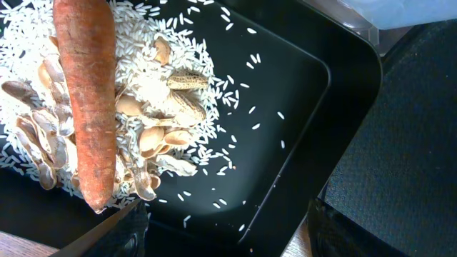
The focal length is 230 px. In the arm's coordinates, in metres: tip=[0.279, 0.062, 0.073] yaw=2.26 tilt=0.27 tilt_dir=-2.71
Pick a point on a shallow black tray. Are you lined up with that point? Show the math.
Shallow black tray: at (313, 81)
Where the gripper would land: (222, 155)
Gap right in the image ≈ 0.064 m
Gap up in the image ≈ 0.053 m
Image right, in the arm's axes = (cos(yaw), sin(yaw)) = (cos(2.26), sin(2.26)) = (-0.636, 0.772)
Image up, in the arm's axes = (-sin(yaw), cos(yaw)) = (-0.772, -0.636)
Move = gap right × image right + gap up × image up = 0.064 × (-0.636, 0.772) + 0.053 × (-0.772, -0.636) = (-0.082, 0.016) m
New position = tip + move = (0.279, 0.062) + (-0.082, 0.016) = (0.197, 0.078) m
Length of the move = √((-0.082)² + 0.016²) = 0.084 m
Lined up (within 0.02 m)? 0.084 ≥ 0.02, so no
